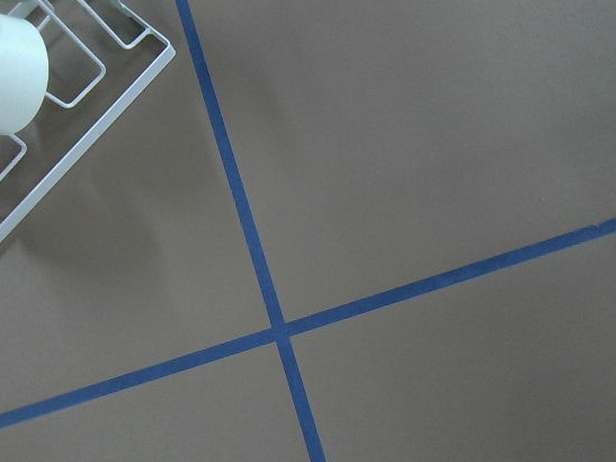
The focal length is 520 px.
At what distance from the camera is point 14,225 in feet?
1.169

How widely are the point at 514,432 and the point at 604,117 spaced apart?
0.245m

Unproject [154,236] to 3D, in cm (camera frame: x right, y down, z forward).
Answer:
(-10.6, 0.4, 36.4)

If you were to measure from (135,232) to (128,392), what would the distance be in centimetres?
10.8

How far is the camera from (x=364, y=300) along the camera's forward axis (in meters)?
0.371

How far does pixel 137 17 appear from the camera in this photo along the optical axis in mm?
374

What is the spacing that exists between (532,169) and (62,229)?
13.41 inches

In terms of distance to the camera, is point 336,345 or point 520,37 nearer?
point 336,345

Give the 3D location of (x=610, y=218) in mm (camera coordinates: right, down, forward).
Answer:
(227, -10, 393)

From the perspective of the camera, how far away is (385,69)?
1.279 ft

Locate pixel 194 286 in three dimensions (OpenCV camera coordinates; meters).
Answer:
(-0.079, 0.039, 0.363)

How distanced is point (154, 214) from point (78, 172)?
6.0 cm

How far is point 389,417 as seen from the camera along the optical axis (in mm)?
366

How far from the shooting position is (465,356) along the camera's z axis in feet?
1.227

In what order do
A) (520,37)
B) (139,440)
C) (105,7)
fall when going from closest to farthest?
(139,440) → (105,7) → (520,37)

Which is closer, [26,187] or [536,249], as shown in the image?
[26,187]

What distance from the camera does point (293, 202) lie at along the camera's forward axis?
1.228 ft

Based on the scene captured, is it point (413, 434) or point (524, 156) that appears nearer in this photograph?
point (413, 434)

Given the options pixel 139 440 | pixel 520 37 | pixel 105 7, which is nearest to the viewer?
pixel 139 440

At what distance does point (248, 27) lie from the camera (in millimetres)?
384

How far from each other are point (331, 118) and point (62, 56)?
197 mm

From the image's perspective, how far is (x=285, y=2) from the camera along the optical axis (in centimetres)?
38.9

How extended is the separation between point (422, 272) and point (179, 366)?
182mm
